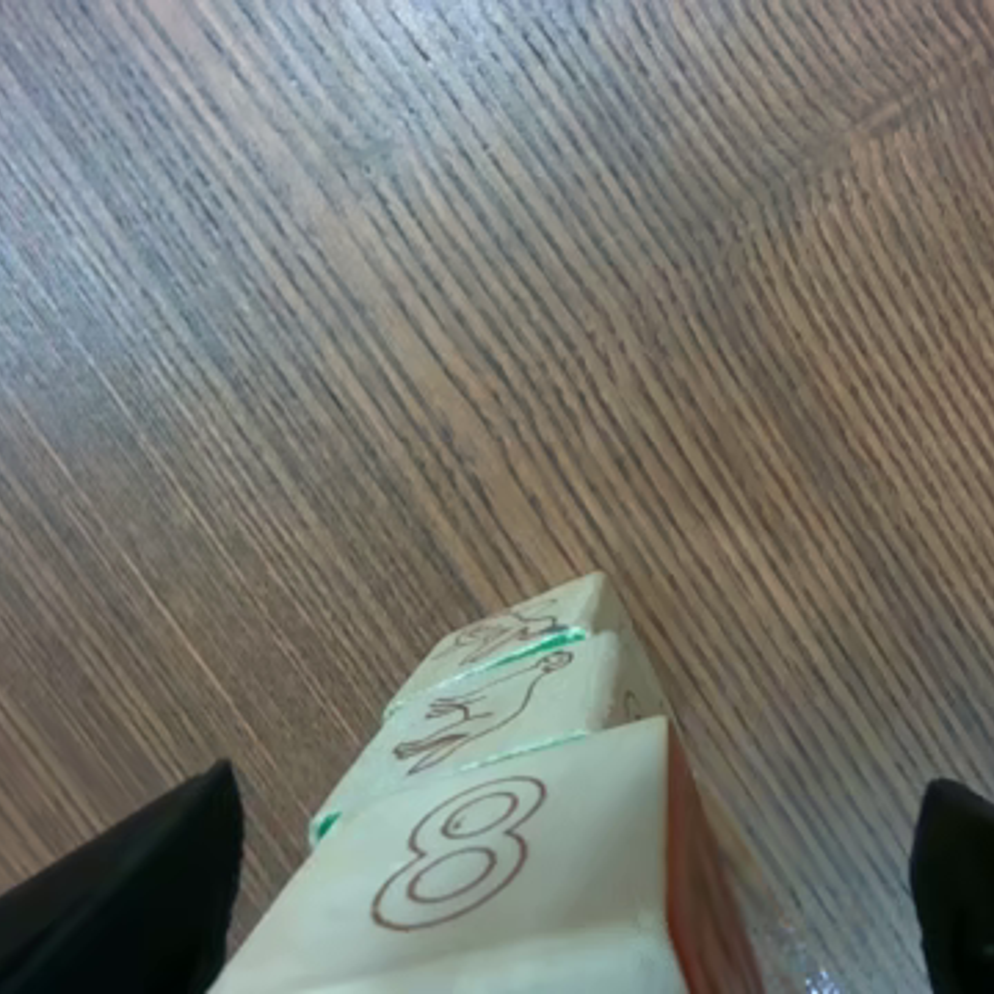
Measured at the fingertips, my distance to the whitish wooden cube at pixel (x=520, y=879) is 0.04 m.
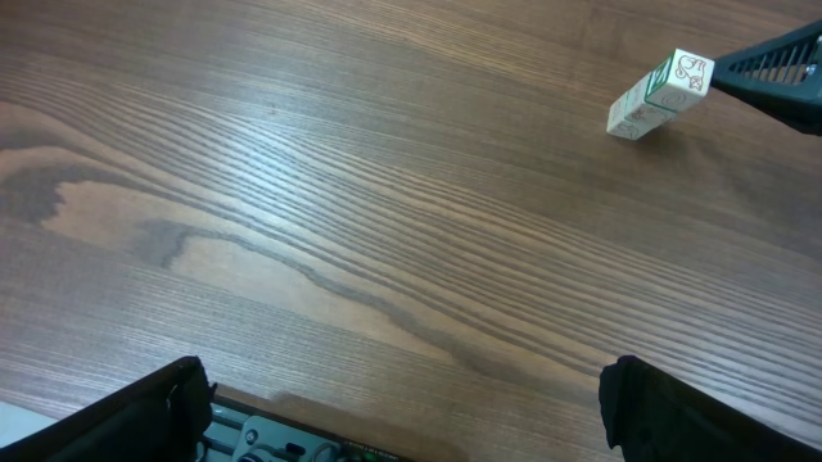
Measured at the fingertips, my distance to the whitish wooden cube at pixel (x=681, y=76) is 0.32 m.
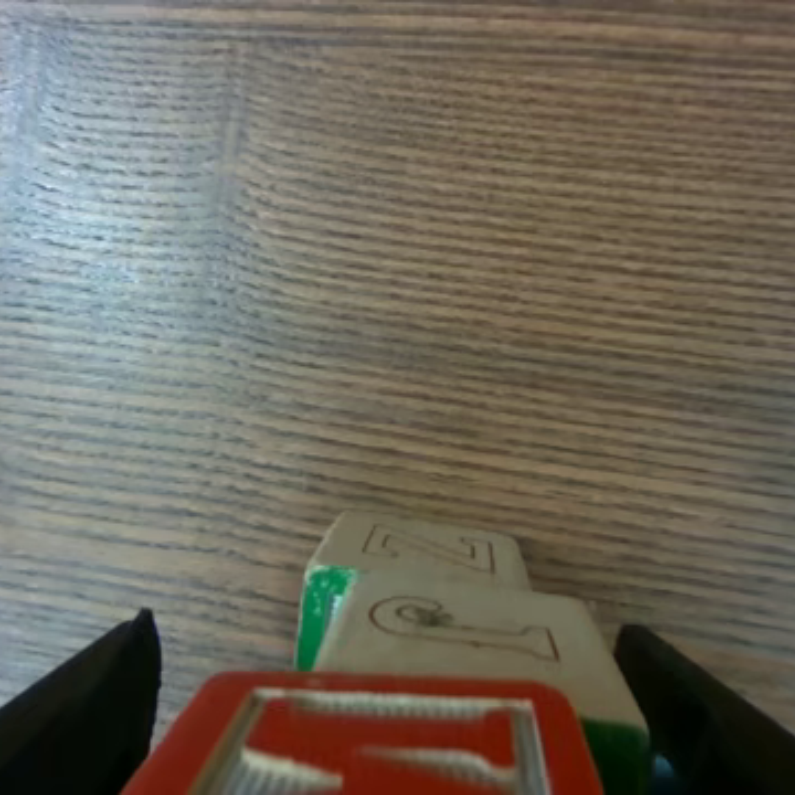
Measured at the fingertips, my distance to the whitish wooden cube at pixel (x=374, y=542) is 0.02 m.
